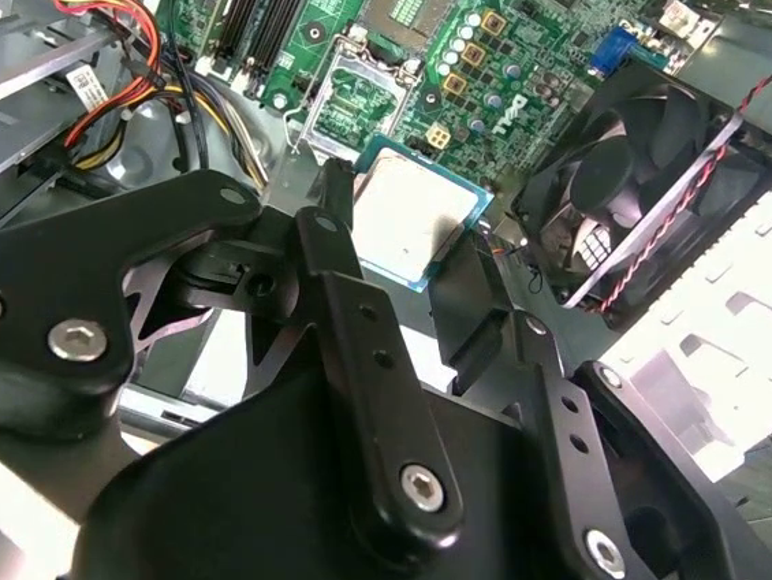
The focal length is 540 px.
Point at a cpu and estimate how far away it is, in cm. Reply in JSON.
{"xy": [411, 215], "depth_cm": 15.4}
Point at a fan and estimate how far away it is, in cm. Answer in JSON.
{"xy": [637, 166], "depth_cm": 21.6}
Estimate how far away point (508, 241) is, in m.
0.332
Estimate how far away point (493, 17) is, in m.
0.285
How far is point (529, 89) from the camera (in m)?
0.309
